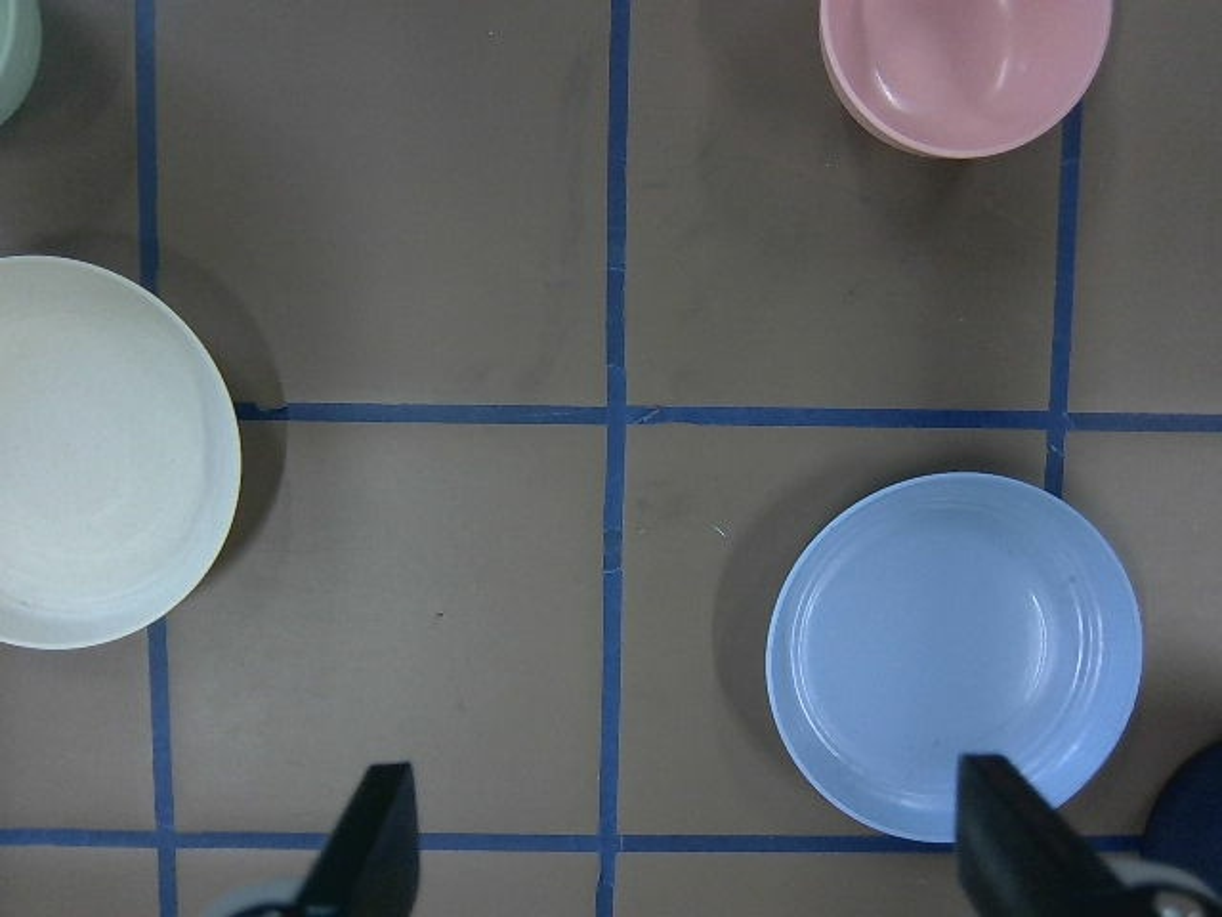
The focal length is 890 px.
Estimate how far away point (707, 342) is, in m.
0.47
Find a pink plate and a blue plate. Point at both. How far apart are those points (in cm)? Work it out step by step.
Pink plate: at (944, 77), depth ≈ 45.5 cm
Blue plate: at (957, 619), depth ≈ 48.5 cm
Gap across the image ≈ 28.4 cm
Depth gap = 48.5 - 45.5 = 3.0 cm
Distance = sqrt(gap across the image^2 + depth gap^2) = sqrt(28.4^2 + 3.0^2) = 28.6 cm
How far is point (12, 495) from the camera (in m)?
0.46
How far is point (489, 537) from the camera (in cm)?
47.8
